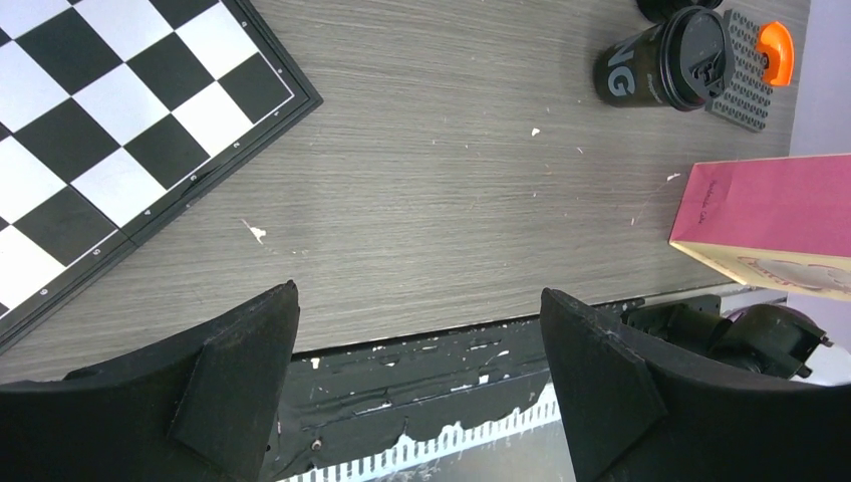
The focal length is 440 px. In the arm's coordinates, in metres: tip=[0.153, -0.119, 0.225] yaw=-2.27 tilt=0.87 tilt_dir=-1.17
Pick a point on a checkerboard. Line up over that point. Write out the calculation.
Checkerboard: pixel (155, 85)
Going straight down, the gripper lands at: (291, 236)
Offset right in the picture ≈ -0.084 m
Offset up in the picture ≈ 0.102 m
Picture right, in the arm's axes = (cos(yaw), sin(yaw)) = (cos(-2.27), sin(-2.27)) = (-0.644, -0.765)
Picture up, in the arm's axes = (-sin(yaw), cos(yaw)) = (0.765, -0.644)
Move = offset right × picture right + offset up × picture up = -0.084 × (-0.644, -0.765) + 0.102 × (0.765, -0.644) = (0.132, -0.001) m
New position = tip + move = (0.153, -0.119) + (0.132, -0.001) = (0.285, -0.120) m
Length of the move = √(0.132² + (-0.001)²) = 0.132 m
Lined up before the move (within 0.02 m)? 0.132 ≥ 0.02, so no
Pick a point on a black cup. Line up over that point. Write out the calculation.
Black cup: pixel (668, 67)
Going straight down, the gripper lands at: (291, 236)
Offset right in the picture ≈ 0.307 m
Offset up in the picture ≈ 0.142 m
Picture right, in the arm's axes = (cos(yaw), sin(yaw)) = (cos(-2.27), sin(-2.27)) = (-0.644, -0.765)
Picture up, in the arm's axes = (-sin(yaw), cos(yaw)) = (0.765, -0.644)
Move = offset right × picture right + offset up × picture up = 0.307 × (-0.644, -0.765) + 0.142 × (0.765, -0.644) = (-0.089, -0.326) m
New position = tip + move = (0.153, -0.119) + (-0.089, -0.326) = (0.064, -0.445) m
Length of the move = √((-0.089)² + (-0.326)²) = 0.338 m
Lined up before the move (within 0.02 m)? 0.338 ≥ 0.02, so no
